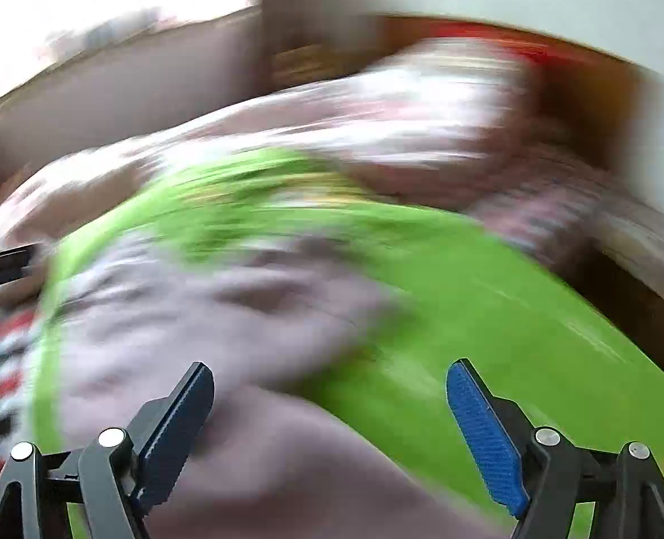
Q1. I'm wondering how far the pants @ (230, 331) is from the surface at (292, 3). A rough figure will do.
A1. 89in

Q2. distance from the surface at (359, 103) to the surface at (576, 406)? A rough figure will do.
A2. 45in

Q3. Estimate the distance from the camera to the pants @ (230, 331). A rough figure will do.
A3. 11in

Q4. From the camera's point of view, is the surface at (359, 103) or the surface at (576, 406) farther away?
A4. the surface at (359, 103)

Q5. I'd like the distance from the camera to the surface at (366, 140). A rough figure will do.
A5. 31in

Q6. In three-dimensional space, how far apart are the surface at (366, 140) and the surface at (278, 65)? A rough figure will do.
A6. 52in

Q7. camera to the surface at (292, 3) distance pls
A rough figure will do.
A7. 68in

Q8. How far from the surface at (339, 436) is the surface at (480, 107)? A rough figure will do.
A8. 38in

